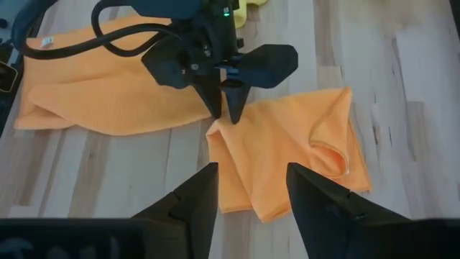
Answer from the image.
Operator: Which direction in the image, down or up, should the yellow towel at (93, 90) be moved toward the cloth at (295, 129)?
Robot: Down.
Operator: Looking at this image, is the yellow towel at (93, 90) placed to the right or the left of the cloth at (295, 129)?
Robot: Left.
